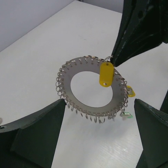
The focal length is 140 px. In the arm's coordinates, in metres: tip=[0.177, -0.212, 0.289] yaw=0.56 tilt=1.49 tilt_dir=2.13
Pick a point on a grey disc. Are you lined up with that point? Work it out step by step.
Grey disc: pixel (65, 87)
Where the gripper would land, going straight down: (103, 150)
Gap right in the picture ≈ -0.077 m
Gap up in the picture ≈ 0.096 m
Picture right, in the arm's axes = (cos(yaw), sin(yaw)) = (cos(0.56), sin(0.56)) = (0.847, 0.531)
Picture up, in the arm's axes = (-sin(yaw), cos(yaw)) = (-0.531, 0.847)
Move = gap right × picture right + gap up × picture up = -0.077 × (0.847, 0.531) + 0.096 × (-0.531, 0.847) = (-0.116, 0.040) m
Goal = tip + move = (0.177, -0.212) + (-0.116, 0.040) = (0.061, -0.172) m
Length of the move = √((-0.116)² + 0.040²) = 0.123 m
Lined up (within 0.02 m)? 0.123 ≥ 0.02, so no
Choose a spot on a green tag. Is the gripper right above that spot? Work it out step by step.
Green tag: pixel (126, 114)
Where the gripper would land, going straight down: (103, 150)
Gap right in the picture ≈ 0.076 m
Gap up in the picture ≈ 0.103 m
Picture right, in the arm's axes = (cos(yaw), sin(yaw)) = (cos(0.56), sin(0.56)) = (0.847, 0.531)
Picture up, in the arm's axes = (-sin(yaw), cos(yaw)) = (-0.531, 0.847)
Move = gap right × picture right + gap up × picture up = 0.076 × (0.847, 0.531) + 0.103 × (-0.531, 0.847) = (0.010, 0.128) m
Goal = tip + move = (0.177, -0.212) + (0.010, 0.128) = (0.187, -0.084) m
Length of the move = √(0.010² + 0.128²) = 0.128 m
Lined up (within 0.02 m)? 0.128 ≥ 0.02, so no
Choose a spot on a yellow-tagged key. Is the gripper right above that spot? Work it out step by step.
Yellow-tagged key: pixel (106, 74)
Where the gripper would land, going straight down: (103, 150)
Gap right in the picture ≈ 0.009 m
Gap up in the picture ≈ 0.079 m
Picture right, in the arm's axes = (cos(yaw), sin(yaw)) = (cos(0.56), sin(0.56)) = (0.847, 0.531)
Picture up, in the arm's axes = (-sin(yaw), cos(yaw)) = (-0.531, 0.847)
Move = gap right × picture right + gap up × picture up = 0.009 × (0.847, 0.531) + 0.079 × (-0.531, 0.847) = (-0.034, 0.072) m
Goal = tip + move = (0.177, -0.212) + (-0.034, 0.072) = (0.143, -0.140) m
Length of the move = √((-0.034)² + 0.072²) = 0.080 m
Lined up (within 0.02 m)? 0.080 ≥ 0.02, so no
